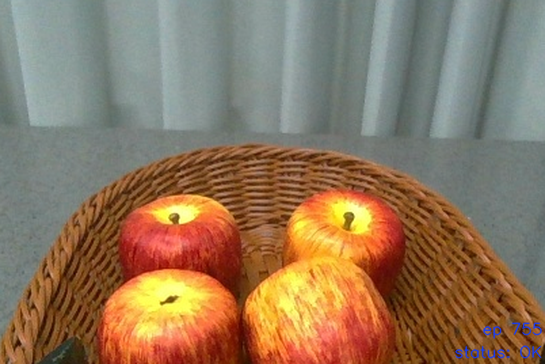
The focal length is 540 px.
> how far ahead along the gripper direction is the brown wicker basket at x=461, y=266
~0.174 metres
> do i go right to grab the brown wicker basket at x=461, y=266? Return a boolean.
true
